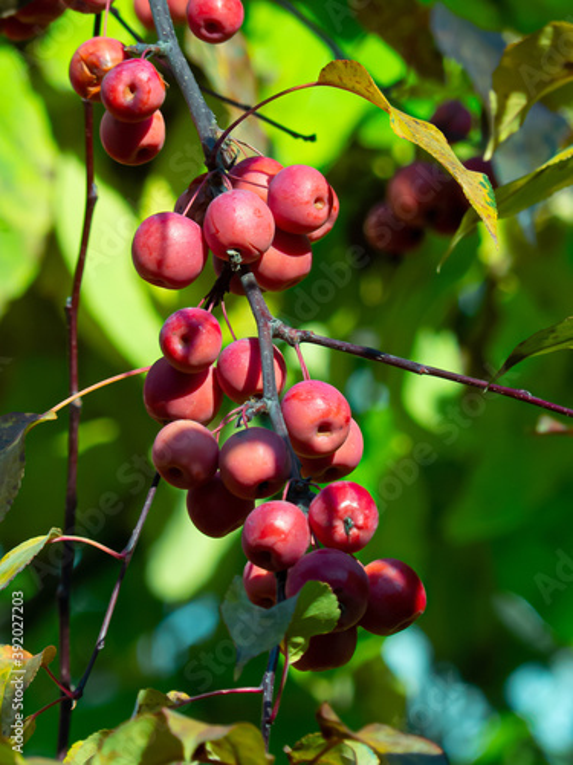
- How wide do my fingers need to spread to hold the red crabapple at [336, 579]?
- roughly 0.8 in
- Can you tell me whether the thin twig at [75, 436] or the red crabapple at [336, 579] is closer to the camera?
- the red crabapple
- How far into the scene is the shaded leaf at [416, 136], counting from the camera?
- roughly 15.5 in
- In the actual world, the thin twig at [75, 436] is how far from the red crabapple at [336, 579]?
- roughly 6.3 in
